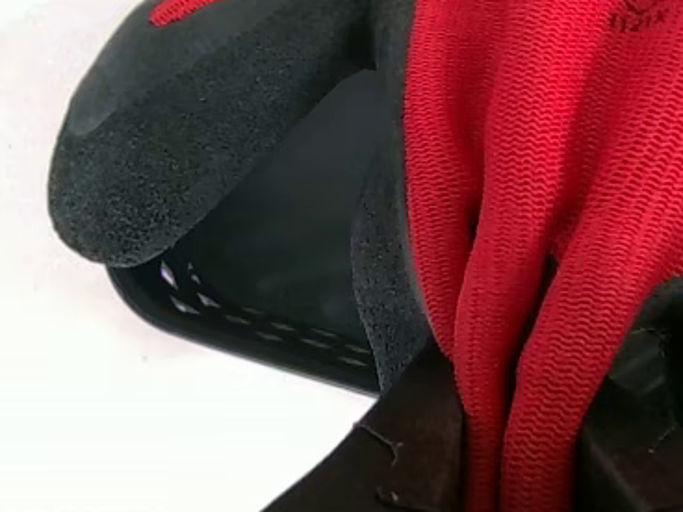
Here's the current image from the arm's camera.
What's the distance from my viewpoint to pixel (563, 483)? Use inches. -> 2.9 in
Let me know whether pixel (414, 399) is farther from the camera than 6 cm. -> Yes
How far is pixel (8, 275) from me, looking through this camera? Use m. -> 0.258 m
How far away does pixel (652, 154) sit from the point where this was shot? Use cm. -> 7.1 cm
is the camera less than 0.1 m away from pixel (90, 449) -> No
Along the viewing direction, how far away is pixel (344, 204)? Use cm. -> 19.5 cm
